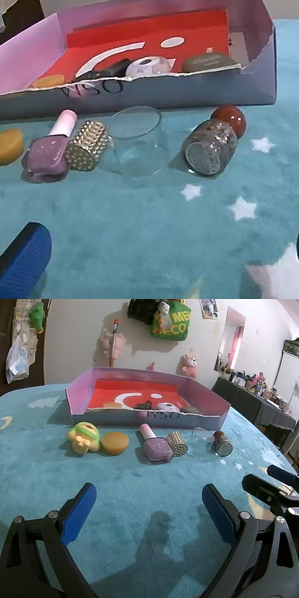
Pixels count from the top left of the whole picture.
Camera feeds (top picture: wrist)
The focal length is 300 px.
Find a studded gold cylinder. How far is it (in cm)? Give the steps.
Location: (87, 146)
Opposite edges: (71, 170), (101, 122)
Span in the image = √((101 − 71)² + (170 − 122)²) = 57 px
Real span ≈ 4.2 cm
Distance = focal length × real span ÷ span in the image = 300 × 4.2 ÷ 57 = 22.1 cm
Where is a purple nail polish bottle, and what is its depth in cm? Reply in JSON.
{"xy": [48, 149], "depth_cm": 20.9}
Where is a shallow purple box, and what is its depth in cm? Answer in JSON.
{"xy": [263, 89], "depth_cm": 23.4}
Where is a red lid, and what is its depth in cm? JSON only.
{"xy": [230, 120], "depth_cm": 19.9}
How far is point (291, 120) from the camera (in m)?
0.223
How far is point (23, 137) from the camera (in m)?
0.266
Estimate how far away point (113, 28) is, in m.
0.428
